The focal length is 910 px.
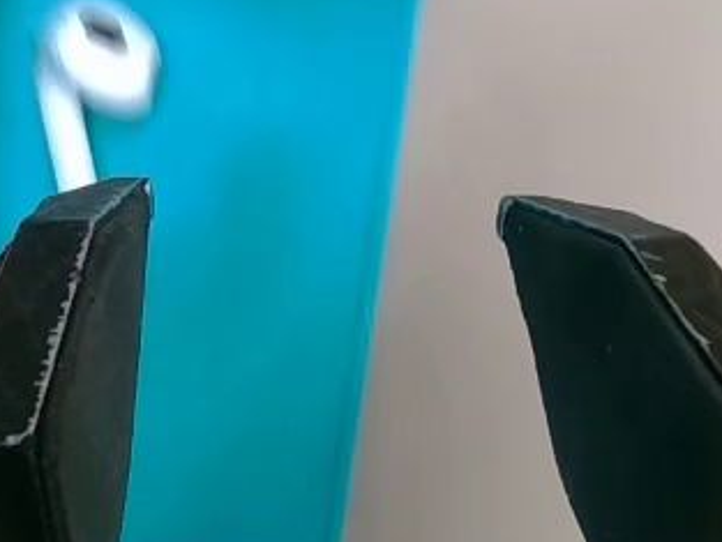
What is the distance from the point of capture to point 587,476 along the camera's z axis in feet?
0.287

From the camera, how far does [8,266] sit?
7.0 centimetres

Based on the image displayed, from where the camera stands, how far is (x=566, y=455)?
9.2 centimetres

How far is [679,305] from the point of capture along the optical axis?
0.073m

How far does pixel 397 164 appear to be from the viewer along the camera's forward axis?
0.146m

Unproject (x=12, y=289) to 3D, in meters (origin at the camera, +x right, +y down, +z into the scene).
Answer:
(-0.027, 0.001, 0.069)

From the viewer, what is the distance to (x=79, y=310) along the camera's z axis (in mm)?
68

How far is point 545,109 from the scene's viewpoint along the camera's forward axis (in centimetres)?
15.2

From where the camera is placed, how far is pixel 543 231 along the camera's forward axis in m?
0.094

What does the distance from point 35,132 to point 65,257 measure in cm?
7.5

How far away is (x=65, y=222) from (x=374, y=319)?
7.7cm

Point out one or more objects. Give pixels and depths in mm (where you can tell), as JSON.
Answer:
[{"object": "blue tray", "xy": [231, 65]}, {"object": "earbud", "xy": [88, 65], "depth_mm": 127}]

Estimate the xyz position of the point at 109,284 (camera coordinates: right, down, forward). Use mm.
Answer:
(-21, 1, 75)
